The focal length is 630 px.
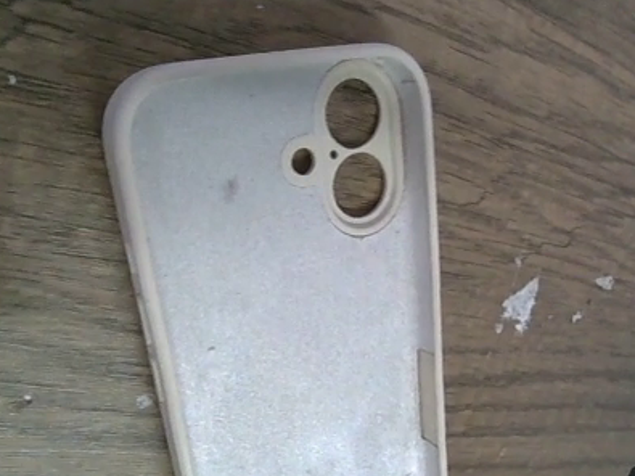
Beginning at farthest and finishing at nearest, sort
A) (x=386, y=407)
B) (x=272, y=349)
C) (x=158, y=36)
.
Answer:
1. (x=386, y=407)
2. (x=272, y=349)
3. (x=158, y=36)

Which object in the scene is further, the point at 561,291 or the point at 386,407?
the point at 561,291

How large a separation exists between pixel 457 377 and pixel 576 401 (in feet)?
0.215

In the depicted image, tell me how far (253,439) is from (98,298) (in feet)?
0.182

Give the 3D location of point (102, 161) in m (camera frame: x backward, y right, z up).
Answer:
(-0.131, -0.044, 0.015)

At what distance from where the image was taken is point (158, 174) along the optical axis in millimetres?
136

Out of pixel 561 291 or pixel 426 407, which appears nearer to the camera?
pixel 426 407

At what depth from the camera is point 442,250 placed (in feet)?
0.594

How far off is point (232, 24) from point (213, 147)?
0.026 m

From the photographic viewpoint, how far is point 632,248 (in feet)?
0.744

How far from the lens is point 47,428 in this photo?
13.5 centimetres

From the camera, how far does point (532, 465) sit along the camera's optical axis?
0.224 meters

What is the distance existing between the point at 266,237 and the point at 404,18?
64 millimetres

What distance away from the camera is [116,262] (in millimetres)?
136

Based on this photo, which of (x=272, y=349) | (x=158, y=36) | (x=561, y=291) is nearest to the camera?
(x=158, y=36)

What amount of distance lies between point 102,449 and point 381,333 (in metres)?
0.078

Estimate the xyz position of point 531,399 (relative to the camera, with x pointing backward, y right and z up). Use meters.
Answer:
(-0.215, 0.075, -0.057)

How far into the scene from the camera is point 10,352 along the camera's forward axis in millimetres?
128

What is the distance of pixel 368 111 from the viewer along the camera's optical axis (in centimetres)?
16.0

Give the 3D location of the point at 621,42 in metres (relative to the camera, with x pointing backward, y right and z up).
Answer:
(-0.201, 0.097, 0.062)

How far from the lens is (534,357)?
0.211 m

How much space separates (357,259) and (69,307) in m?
0.071

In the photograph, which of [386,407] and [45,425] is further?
[386,407]
